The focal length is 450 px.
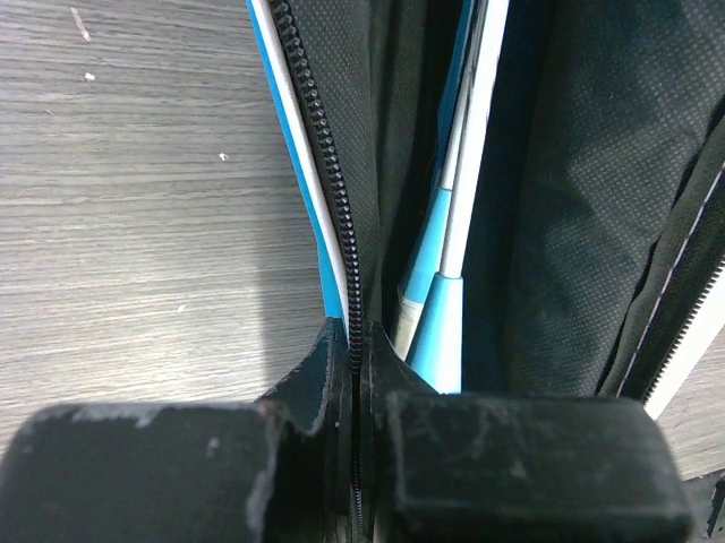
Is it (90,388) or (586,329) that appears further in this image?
(90,388)

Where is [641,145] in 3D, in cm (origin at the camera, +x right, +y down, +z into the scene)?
(9.0, -4.2, 14.3)

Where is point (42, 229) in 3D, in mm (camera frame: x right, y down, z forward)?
(-130, -18, 179)

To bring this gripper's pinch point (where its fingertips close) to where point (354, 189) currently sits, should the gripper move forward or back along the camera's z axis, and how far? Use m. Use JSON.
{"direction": "back", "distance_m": 0.033}

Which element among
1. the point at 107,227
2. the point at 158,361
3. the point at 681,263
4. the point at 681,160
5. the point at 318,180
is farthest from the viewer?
the point at 158,361

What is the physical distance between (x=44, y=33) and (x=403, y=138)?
0.140m

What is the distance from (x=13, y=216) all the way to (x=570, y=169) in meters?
0.212

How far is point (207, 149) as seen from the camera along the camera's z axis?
0.190 meters

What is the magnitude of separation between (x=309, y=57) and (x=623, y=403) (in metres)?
0.094

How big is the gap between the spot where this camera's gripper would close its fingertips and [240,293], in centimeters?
8.6

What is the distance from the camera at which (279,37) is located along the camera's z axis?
0.316 feet

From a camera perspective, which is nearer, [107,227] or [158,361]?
[107,227]

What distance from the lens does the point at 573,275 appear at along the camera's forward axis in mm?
162

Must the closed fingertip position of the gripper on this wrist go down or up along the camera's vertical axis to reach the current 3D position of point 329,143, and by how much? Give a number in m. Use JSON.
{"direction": "up", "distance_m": 0.049}

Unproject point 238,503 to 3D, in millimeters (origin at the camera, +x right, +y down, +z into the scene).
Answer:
(-8, 15, 30)

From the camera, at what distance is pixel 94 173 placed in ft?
0.587

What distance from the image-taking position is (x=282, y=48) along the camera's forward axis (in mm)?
97

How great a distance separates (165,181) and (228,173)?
26 mm

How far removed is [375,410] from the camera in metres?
0.075

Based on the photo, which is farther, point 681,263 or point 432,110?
point 432,110

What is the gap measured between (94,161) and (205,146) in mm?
44

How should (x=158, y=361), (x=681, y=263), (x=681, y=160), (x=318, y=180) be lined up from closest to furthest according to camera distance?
(x=318, y=180)
(x=681, y=160)
(x=681, y=263)
(x=158, y=361)

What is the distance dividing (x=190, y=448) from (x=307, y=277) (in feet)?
0.633

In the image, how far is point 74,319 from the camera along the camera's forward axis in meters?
0.193

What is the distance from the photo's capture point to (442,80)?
0.631 ft

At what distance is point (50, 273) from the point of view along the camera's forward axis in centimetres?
18.4

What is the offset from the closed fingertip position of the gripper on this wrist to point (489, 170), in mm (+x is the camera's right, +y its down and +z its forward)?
(57, -63, 40)
